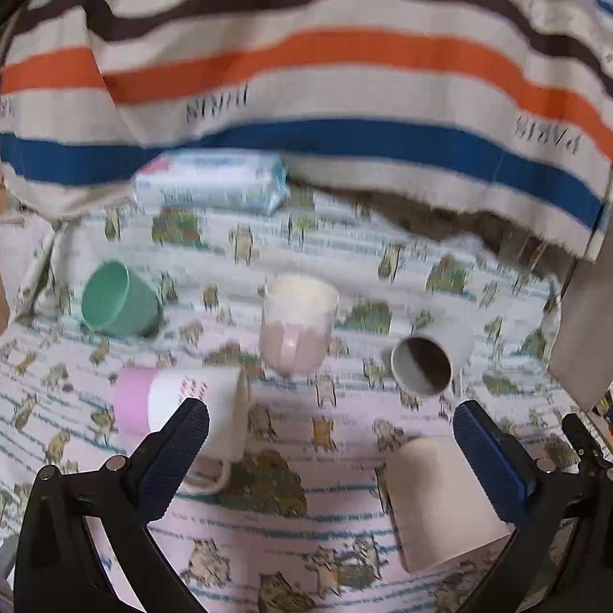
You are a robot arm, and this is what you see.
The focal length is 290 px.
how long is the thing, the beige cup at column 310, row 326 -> ~12.2 cm.
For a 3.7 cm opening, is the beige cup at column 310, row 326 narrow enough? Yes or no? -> No.
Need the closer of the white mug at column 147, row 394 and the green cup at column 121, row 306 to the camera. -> The white mug.
